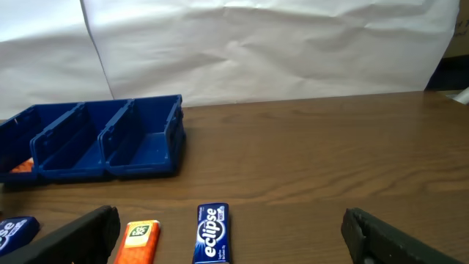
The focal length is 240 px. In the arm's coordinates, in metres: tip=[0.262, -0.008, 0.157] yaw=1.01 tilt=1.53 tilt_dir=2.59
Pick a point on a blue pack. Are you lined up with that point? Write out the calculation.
Blue pack: at (212, 242)
Spot straight below the gripper: below the picture
Gap right in the picture ~ -0.034 m
Gap up in the picture ~ 0.088 m
Picture right, in the arm's axes = (cos(yaw), sin(yaw)) = (cos(1.01), sin(1.01)) = (0.532, 0.847)
Picture up, in the arm's axes = (-sin(yaw), cos(yaw)) = (-0.847, 0.532)
Move = gap right * picture right + gap up * picture up = -0.034 * (0.532, 0.847) + 0.088 * (-0.847, 0.532) = (-0.093, 0.018) m
Target = tip + move = (0.262, -0.008) + (-0.093, 0.018) = (0.169, 0.010) m
Distance to move = sqrt((-0.093)**2 + 0.018**2) = 0.095 m
Lined up (within 0.02 m)? 0.095 >= 0.02, so no
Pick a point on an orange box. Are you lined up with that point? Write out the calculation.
Orange box: at (137, 248)
Spot straight below the gripper: below the picture
Gap right in the picture ~ -0.117 m
Gap up in the picture ~ 0.087 m
Picture right, in the arm's axes = (cos(yaw), sin(yaw)) = (cos(1.01), sin(1.01)) = (0.532, 0.847)
Picture up, in the arm's axes = (-sin(yaw), cos(yaw)) = (-0.847, 0.532)
Move = gap right * picture right + gap up * picture up = -0.117 * (0.532, 0.847) + 0.087 * (-0.847, 0.532) = (-0.136, -0.053) m
Target = tip + move = (0.262, -0.008) + (-0.136, -0.053) = (0.126, -0.061) m
Distance to move = sqrt((-0.136)**2 + (-0.053)**2) = 0.146 m
Lined up (within 0.02 m)? 0.146 >= 0.02, so no
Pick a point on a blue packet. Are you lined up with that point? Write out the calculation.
Blue packet: at (18, 227)
Spot straight below the gripper: below the picture
Gap right in the picture ~ -0.268 m
Gap up in the picture ~ 0.110 m
Picture right, in the arm's axes = (cos(yaw), sin(yaw)) = (cos(1.01), sin(1.01)) = (0.532, 0.847)
Picture up, in the arm's axes = (-sin(yaw), cos(yaw)) = (-0.847, 0.532)
Move = gap right * picture right + gap up * picture up = -0.268 * (0.532, 0.847) + 0.110 * (-0.847, 0.532) = (-0.236, -0.168) m
Target = tip + move = (0.262, -0.008) + (-0.236, -0.168) = (0.026, -0.176) m
Distance to move = sqrt((-0.236)**2 + (-0.168)**2) = 0.290 m
Lined up (within 0.02 m)? 0.290 >= 0.02, so no
